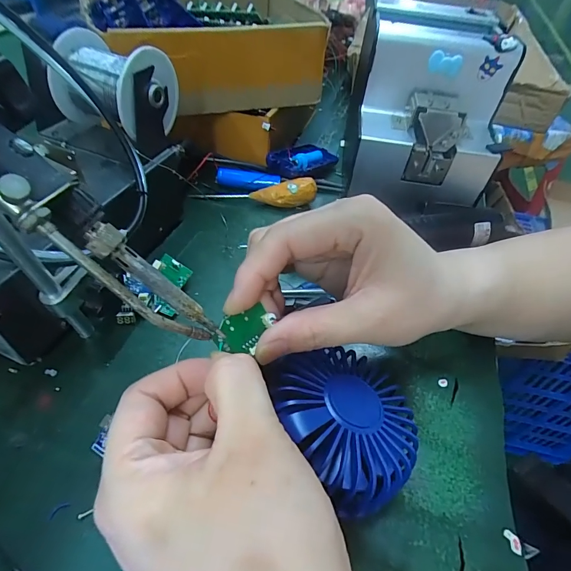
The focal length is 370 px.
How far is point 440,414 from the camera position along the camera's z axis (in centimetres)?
24.6

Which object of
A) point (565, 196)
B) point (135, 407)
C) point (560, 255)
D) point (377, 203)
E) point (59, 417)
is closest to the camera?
point (135, 407)

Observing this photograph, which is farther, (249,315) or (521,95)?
(521,95)

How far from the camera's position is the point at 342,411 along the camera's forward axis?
0.186 meters

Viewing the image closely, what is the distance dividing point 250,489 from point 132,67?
25.7 centimetres

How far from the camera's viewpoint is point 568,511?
0.280 meters

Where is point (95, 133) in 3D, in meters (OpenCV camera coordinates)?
(-0.153, -0.123, 0.297)

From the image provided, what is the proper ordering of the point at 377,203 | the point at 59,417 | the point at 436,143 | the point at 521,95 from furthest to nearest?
the point at 521,95 → the point at 436,143 → the point at 59,417 → the point at 377,203

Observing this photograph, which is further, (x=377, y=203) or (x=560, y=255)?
(x=560, y=255)

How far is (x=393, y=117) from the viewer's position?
0.343m

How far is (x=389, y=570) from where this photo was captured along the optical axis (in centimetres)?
18.6

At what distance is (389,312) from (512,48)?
28.5 cm

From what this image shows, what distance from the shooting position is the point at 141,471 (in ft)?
0.413

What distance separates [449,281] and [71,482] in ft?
0.771

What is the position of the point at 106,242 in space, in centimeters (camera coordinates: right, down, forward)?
(-6.9, -1.7, 14.1)

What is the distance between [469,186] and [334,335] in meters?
0.249

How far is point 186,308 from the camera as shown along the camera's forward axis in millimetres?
159

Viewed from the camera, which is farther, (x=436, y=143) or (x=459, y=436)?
(x=436, y=143)

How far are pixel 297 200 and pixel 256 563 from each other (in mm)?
307

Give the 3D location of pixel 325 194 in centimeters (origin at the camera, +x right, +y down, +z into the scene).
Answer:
(4.3, -9.7, 39.4)

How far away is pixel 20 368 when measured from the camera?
0.241m

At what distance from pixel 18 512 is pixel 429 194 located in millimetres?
378

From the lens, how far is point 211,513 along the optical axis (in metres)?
0.111
